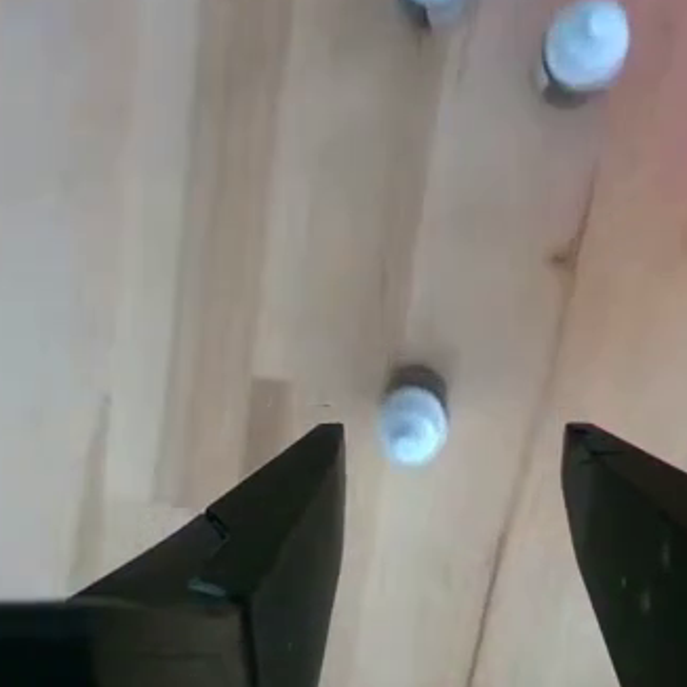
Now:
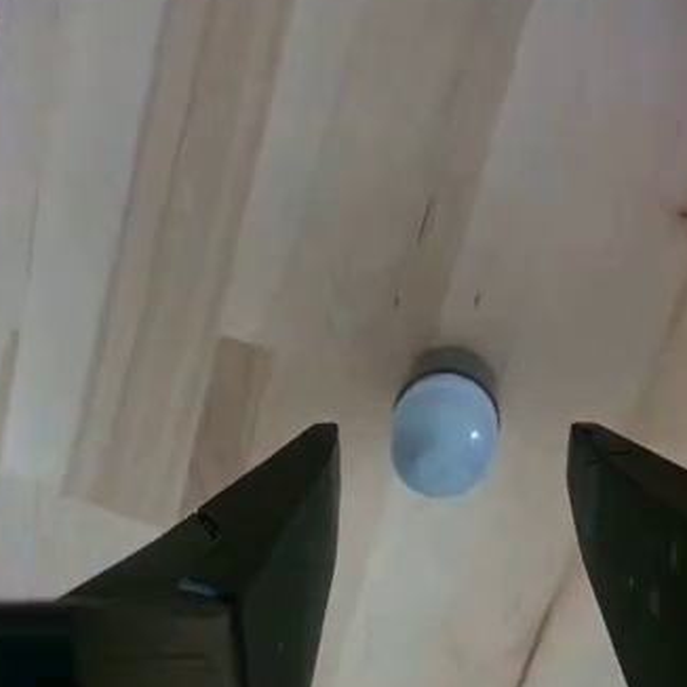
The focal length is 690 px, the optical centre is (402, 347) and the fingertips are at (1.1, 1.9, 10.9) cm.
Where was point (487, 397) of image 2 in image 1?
[438, 399]
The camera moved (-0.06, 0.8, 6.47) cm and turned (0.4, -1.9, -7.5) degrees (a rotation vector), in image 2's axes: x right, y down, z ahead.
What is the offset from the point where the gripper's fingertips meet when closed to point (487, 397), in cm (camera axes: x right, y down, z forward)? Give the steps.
Same point in image 1: (438, 399)
Lens distortion: small
With the camera's turn undone = (438, 399) rotated by (-0.4, 1.9, 7.5) degrees = (454, 410)
Disparity in x = 454 - 487 = -33 px
Pixels from centre = 454 - 402 = 52 px
Depth = (focal length · move right - pixels from centre · move ahead) / disparity = (690 · (-0.06) - 52 · 6.47) / (-33) = (-41.4 - 336.44) / (-33) = -377.84 / (-33) = 11.4 cm
Right of the camera = (x - centre x) · depth / focal length = (487 - 402) · 11.4 / 690 = 1.4 cm
Down from the camera = (y - centre y) · depth / focal length = (397 - 347) · 11.4 / 690 = 0.8 cm
From the fingertips = (right, down, depth) - fingertips = (1.4, 0.8, 11.4) - (1.1, 1.9, 10.9) = (0.3, -1.1, 0.5) cm
Between the fingers? maybe
